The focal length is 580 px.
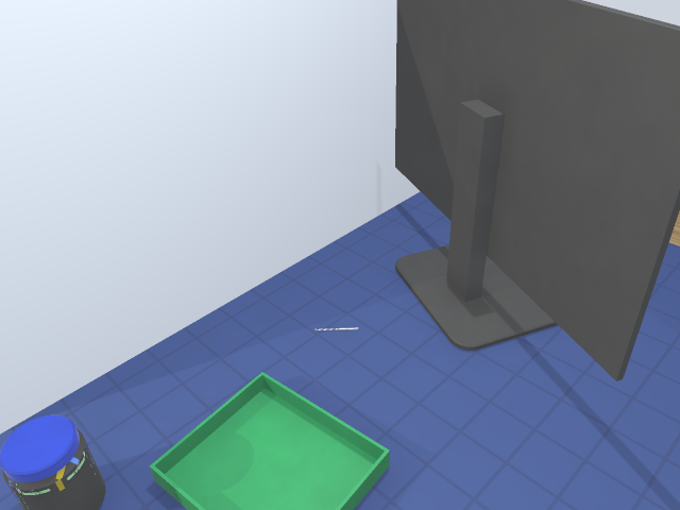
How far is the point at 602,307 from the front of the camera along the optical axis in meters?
0.581

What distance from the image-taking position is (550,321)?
0.769m

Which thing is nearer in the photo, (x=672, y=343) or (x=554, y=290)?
(x=554, y=290)

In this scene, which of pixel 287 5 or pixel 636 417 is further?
pixel 287 5

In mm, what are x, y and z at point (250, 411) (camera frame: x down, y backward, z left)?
(183, -673, 105)

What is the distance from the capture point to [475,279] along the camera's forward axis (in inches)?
31.27

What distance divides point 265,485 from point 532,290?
1.240 ft

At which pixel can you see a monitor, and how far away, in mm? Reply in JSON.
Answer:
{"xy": [540, 166], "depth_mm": 624}

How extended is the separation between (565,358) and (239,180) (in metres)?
0.522

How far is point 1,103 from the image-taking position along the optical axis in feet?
1.990

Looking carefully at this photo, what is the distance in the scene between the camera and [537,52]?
58.7 cm

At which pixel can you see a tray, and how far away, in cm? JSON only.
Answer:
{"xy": [271, 456], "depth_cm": 62.1}

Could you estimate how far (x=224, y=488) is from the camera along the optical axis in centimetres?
59.2

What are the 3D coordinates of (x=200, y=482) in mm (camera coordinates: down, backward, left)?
(236, -598, 145)

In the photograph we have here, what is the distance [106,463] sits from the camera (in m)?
0.627

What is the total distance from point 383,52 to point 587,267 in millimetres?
568

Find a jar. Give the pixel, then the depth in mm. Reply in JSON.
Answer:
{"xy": [51, 466], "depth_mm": 514}

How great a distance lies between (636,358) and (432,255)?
319 mm

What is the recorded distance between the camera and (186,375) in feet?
2.396
